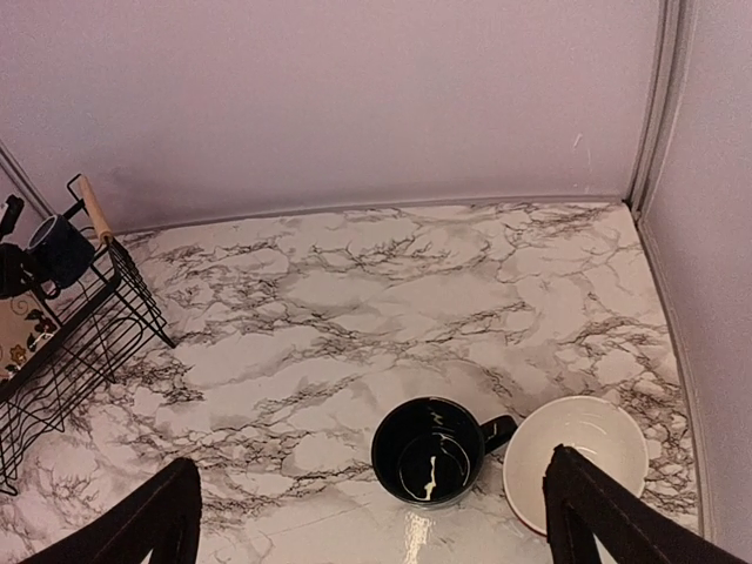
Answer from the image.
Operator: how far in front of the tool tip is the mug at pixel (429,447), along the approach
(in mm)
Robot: 196 millimeters
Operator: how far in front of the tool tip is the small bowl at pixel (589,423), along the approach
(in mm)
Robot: 145 millimeters
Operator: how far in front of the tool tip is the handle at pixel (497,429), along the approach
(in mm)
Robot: 156 millimeters
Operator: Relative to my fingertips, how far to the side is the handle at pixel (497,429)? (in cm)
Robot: right by 10.6 centimeters
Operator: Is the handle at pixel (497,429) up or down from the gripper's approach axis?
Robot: down
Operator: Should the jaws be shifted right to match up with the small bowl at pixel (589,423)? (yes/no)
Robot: yes
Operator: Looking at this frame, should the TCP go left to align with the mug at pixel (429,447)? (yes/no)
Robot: no
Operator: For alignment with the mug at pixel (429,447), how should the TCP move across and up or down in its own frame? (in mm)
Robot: right by 61 millimeters; down by 218 millimeters
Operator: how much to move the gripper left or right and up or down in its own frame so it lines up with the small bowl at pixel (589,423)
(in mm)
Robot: right by 187 millimeters; down by 148 millimeters
